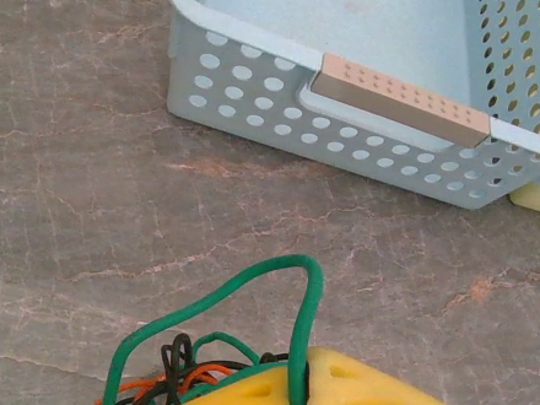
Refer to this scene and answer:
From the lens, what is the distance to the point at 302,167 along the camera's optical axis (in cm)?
26.7

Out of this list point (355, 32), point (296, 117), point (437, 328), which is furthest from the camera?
point (355, 32)

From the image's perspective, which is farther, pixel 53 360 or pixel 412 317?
pixel 412 317

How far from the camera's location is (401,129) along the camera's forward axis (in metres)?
0.228

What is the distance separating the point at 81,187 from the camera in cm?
22.5

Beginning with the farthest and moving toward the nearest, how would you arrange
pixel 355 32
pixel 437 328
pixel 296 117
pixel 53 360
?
1. pixel 355 32
2. pixel 437 328
3. pixel 296 117
4. pixel 53 360

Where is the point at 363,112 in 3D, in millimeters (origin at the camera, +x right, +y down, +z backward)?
(44, -42, -223)

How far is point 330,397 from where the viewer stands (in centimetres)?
6.9

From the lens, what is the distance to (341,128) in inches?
9.15

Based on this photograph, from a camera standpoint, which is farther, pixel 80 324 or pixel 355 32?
pixel 355 32

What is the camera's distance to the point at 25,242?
208 mm

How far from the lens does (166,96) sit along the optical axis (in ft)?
0.853

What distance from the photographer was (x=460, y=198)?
0.273 meters

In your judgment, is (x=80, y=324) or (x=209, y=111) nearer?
(x=80, y=324)

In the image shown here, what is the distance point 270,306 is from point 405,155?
0.101 metres

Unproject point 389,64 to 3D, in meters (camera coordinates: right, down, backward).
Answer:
(0.081, -0.093, -0.320)

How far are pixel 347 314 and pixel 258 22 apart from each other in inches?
7.24

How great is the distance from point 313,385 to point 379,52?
29.0 cm

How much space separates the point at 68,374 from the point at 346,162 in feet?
0.544

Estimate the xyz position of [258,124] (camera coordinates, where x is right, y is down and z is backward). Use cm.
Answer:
(-0.6, -3.9, -24.3)

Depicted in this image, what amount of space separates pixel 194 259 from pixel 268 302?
40mm

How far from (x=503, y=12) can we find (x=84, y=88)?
0.275 m

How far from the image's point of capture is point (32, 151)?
22.5 cm
